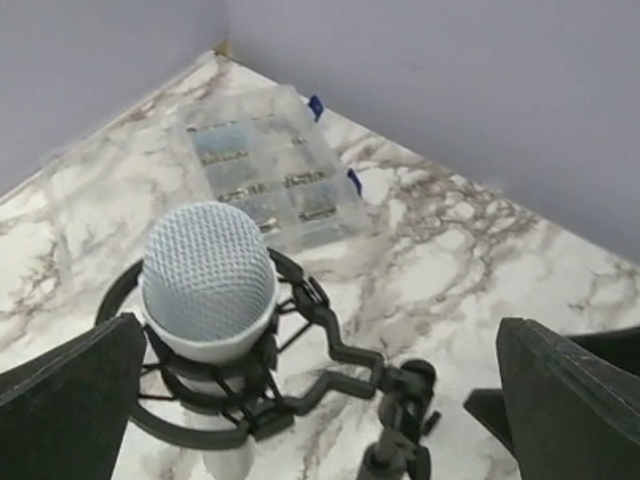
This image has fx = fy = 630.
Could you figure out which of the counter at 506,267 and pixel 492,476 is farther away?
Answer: The more distant is the counter at 506,267.
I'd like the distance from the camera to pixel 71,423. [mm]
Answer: Its depth is about 113 mm.
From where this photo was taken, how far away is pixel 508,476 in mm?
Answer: The camera is 475 mm from pixel 508,476.
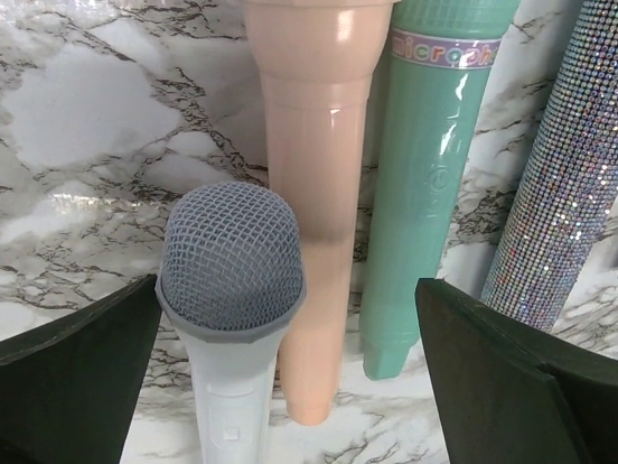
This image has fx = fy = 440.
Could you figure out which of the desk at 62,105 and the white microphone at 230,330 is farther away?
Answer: The more distant is the desk.
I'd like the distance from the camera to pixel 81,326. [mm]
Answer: Its depth is about 98 mm.
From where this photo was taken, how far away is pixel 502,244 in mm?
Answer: The camera is 223 mm from pixel 502,244.
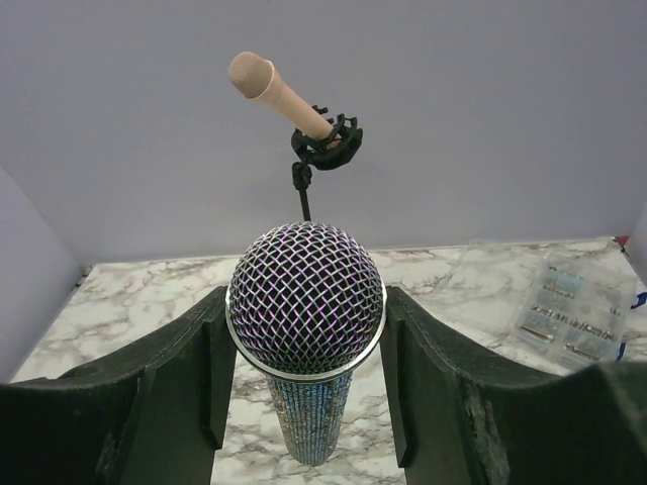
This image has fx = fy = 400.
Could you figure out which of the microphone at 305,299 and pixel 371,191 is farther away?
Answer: The more distant is pixel 371,191.
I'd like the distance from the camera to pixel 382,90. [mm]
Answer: Its depth is about 623 mm.
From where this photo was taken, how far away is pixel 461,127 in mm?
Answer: The camera is 653 mm from pixel 461,127.
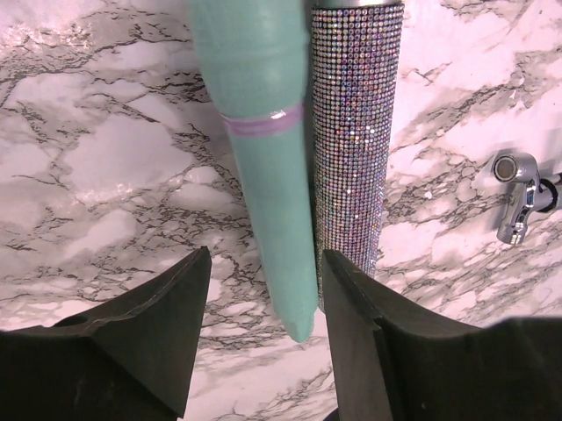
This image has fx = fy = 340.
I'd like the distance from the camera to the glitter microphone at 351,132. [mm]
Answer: Its depth is about 159 mm.
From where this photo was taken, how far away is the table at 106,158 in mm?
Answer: The camera is 164 mm from the table at 106,158.
